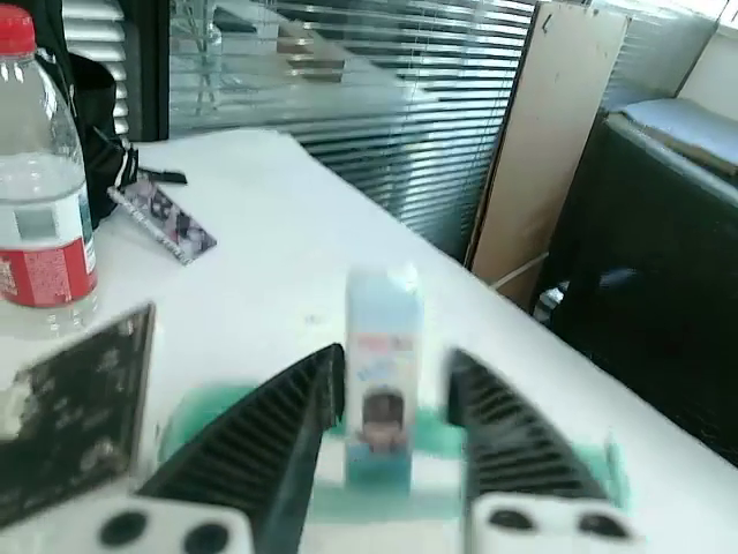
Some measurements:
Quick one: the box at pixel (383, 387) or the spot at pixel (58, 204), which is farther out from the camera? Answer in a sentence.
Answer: The spot at pixel (58, 204) sits farther back.
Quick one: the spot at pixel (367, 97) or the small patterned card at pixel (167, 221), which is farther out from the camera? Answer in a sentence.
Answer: The spot at pixel (367, 97) sits farther back.
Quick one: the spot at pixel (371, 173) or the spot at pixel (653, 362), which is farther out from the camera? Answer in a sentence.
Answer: The spot at pixel (371, 173) sits farther back.
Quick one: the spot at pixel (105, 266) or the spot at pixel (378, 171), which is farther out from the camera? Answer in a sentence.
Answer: The spot at pixel (378, 171) sits farther back.
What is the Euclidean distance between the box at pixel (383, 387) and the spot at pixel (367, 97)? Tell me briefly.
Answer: Roughly 831 millimetres.
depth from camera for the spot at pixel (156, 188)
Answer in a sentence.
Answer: I'd say 489 millimetres.
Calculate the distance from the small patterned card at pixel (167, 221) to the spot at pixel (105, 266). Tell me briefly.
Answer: approx 66 millimetres
